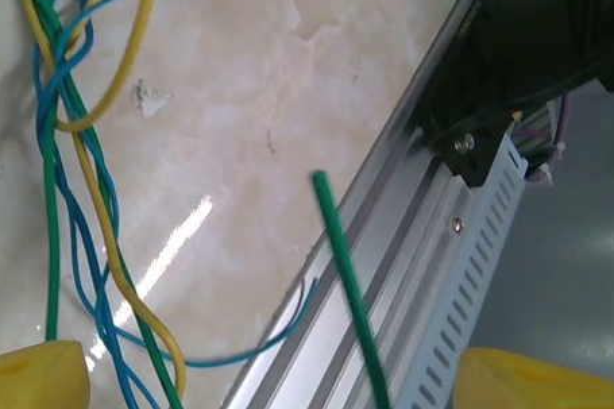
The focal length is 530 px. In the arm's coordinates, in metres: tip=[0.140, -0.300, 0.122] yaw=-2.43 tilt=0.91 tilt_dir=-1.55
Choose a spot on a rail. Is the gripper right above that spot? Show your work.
Rail: at (439, 294)
Going straight down, the gripper lands at: (64, 329)
Gap right in the image ~ 0.210 m
Gap up in the image ~ 0.011 m
Image right, in the arm's axes = (cos(yaw), sin(yaw)) = (cos(-2.43), sin(-2.43)) = (-0.757, -0.653)
Image up, in the arm's axes = (-sin(yaw), cos(yaw)) = (0.653, -0.757)
Move = gap right * image right + gap up * image up = 0.210 * (-0.757, -0.653) + 0.011 * (0.653, -0.757) = (-0.152, -0.145) m
New position = tip + move = (0.140, -0.300) + (-0.152, -0.145) = (-0.012, -0.445) m
Distance to move = sqrt((-0.152)**2 + (-0.145)**2) = 0.210 m
Lined up (within 0.02 m)? 0.210 >= 0.02, so no
